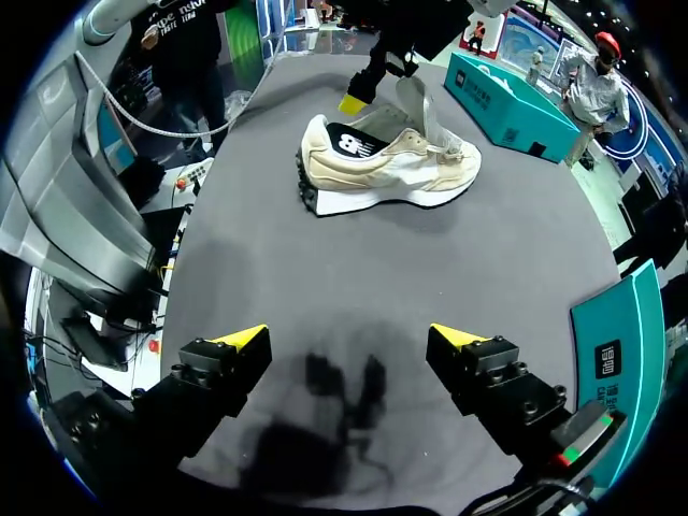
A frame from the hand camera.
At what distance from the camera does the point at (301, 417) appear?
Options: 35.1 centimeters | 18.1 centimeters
18.1 centimeters
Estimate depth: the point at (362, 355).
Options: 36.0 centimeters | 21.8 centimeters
21.8 centimeters
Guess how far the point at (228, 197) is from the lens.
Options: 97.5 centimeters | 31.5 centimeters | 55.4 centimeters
31.5 centimeters
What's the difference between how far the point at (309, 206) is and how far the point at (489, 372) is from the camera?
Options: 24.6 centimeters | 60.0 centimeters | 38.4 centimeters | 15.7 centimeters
24.6 centimeters
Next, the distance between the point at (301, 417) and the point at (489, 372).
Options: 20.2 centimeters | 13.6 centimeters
20.2 centimeters
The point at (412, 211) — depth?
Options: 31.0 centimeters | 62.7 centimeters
31.0 centimeters
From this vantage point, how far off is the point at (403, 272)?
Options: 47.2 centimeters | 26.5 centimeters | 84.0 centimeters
26.5 centimeters
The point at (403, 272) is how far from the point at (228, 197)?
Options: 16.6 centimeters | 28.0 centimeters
28.0 centimeters
